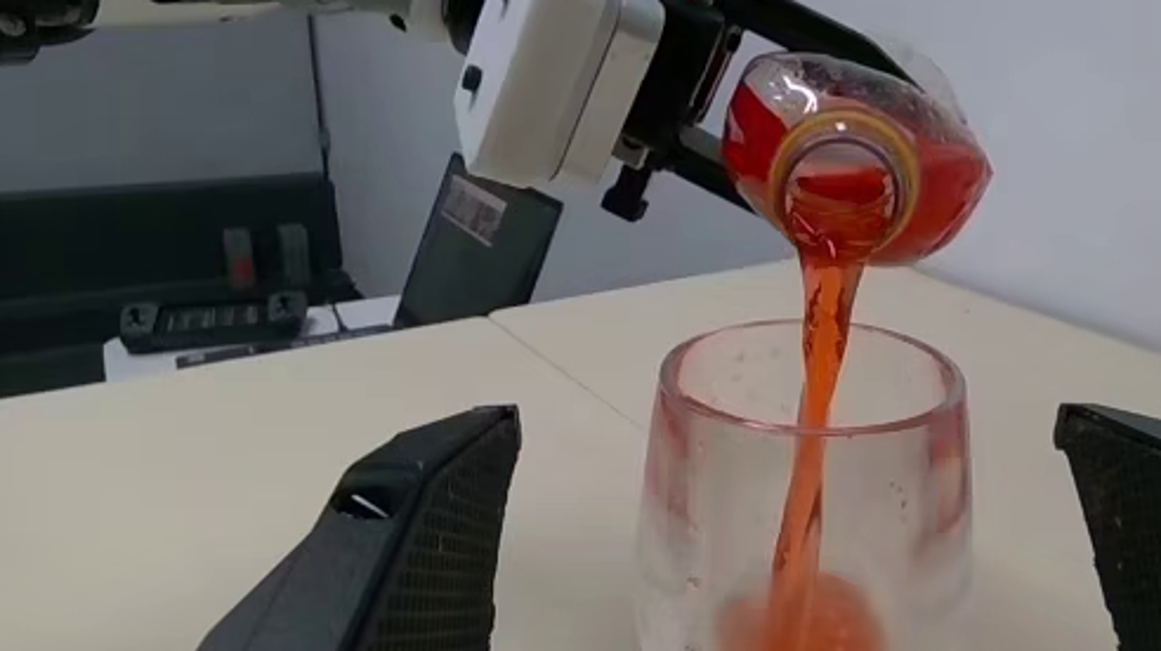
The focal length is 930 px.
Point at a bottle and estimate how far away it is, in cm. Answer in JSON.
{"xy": [871, 168], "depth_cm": 19.0}
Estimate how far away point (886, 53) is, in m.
0.23
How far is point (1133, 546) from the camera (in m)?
0.09
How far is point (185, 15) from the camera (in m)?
0.26
